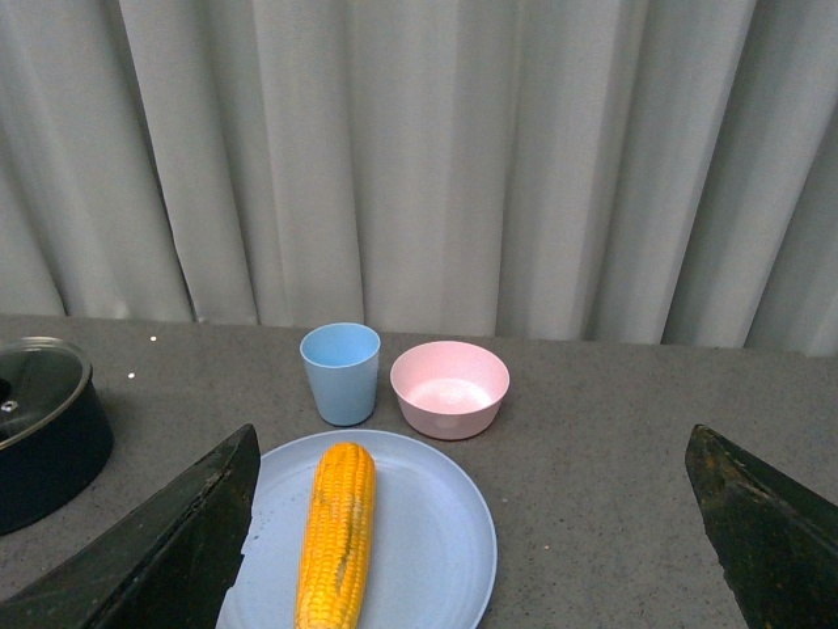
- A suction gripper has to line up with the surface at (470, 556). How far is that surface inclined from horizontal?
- 30 degrees
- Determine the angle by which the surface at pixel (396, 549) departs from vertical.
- 89 degrees
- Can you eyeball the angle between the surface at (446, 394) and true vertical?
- 81 degrees
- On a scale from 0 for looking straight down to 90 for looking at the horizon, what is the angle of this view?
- 60 degrees
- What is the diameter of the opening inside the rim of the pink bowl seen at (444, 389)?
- 4 inches
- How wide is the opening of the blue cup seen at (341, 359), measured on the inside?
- 3 inches
